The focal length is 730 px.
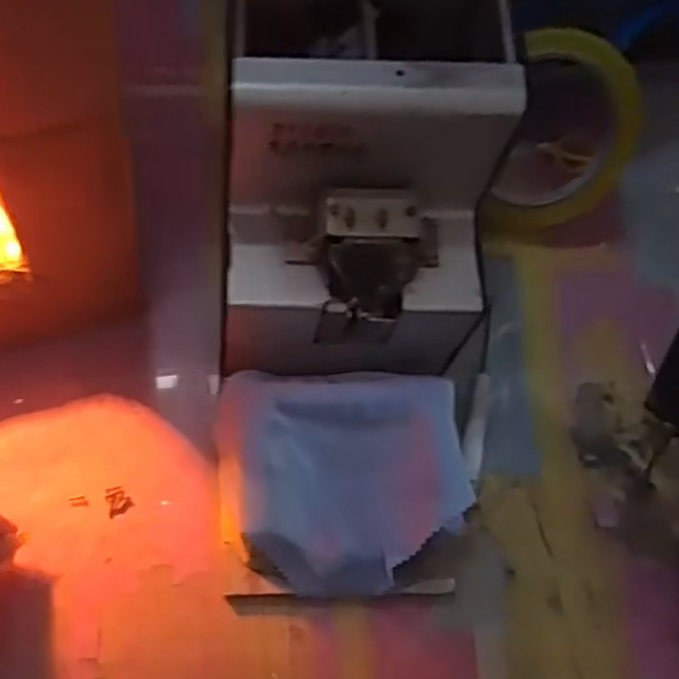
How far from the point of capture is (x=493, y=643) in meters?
0.375

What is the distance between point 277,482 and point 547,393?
6.94 inches

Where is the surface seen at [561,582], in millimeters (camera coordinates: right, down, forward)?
(117, 133, 396)

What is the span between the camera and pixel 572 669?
37.8 centimetres

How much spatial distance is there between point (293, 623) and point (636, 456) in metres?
0.216

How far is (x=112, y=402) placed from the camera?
0.399m

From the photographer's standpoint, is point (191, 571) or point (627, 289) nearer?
point (191, 571)

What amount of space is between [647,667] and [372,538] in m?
0.163

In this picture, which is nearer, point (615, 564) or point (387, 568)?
point (387, 568)

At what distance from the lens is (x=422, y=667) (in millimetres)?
362

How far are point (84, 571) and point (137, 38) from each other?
1.091 feet

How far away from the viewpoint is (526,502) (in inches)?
16.22

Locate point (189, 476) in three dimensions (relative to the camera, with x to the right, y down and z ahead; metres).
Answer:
(-0.082, 0.076, 0.384)

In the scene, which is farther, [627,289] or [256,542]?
[627,289]

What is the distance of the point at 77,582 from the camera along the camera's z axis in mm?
347

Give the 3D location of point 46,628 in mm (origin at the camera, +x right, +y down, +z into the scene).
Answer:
(-150, 148, 337)

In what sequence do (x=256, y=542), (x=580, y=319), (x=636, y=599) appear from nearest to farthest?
(x=256, y=542)
(x=636, y=599)
(x=580, y=319)

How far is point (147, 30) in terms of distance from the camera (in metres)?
0.494

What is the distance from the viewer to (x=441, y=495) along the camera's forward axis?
36.1cm

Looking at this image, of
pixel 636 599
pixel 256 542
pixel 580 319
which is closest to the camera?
pixel 256 542

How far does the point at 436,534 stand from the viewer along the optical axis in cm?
35.4

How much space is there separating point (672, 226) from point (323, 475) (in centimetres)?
28.7

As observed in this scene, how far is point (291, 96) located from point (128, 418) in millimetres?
185
